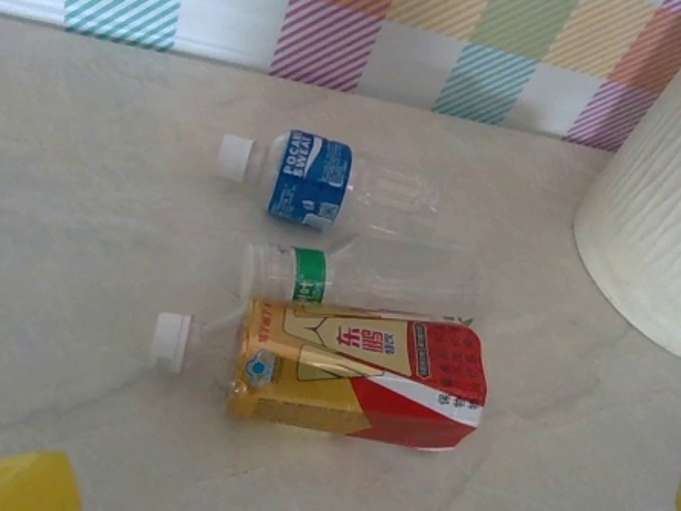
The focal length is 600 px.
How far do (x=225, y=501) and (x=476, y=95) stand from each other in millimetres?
473

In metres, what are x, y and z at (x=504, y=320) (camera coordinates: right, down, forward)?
(0.128, 0.051, 0.462)

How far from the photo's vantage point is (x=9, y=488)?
7.9 centimetres

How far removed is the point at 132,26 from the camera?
0.52m

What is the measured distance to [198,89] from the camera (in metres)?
0.51

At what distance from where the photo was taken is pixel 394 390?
315 mm

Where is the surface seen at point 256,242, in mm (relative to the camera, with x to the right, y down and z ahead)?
(-59, -9, 428)

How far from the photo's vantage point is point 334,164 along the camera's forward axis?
41.2 centimetres

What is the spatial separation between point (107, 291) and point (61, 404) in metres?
0.07

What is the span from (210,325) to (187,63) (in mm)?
268

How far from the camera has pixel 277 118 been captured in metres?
0.53

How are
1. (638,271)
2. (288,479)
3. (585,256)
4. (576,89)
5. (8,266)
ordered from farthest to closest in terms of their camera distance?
1. (576,89)
2. (585,256)
3. (638,271)
4. (8,266)
5. (288,479)

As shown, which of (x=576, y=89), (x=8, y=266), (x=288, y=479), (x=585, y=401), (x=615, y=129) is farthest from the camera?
(x=615, y=129)

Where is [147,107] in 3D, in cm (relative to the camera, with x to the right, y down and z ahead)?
(-15.1, -11.6, 47.8)

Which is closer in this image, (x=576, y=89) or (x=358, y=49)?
(x=358, y=49)

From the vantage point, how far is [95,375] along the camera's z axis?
332mm

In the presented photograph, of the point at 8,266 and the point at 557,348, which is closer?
the point at 8,266

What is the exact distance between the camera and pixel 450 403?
0.32 meters

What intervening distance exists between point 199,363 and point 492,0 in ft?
1.36

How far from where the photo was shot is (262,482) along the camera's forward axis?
1.061 feet

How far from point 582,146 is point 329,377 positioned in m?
0.51

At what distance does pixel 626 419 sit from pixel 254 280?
0.30 meters
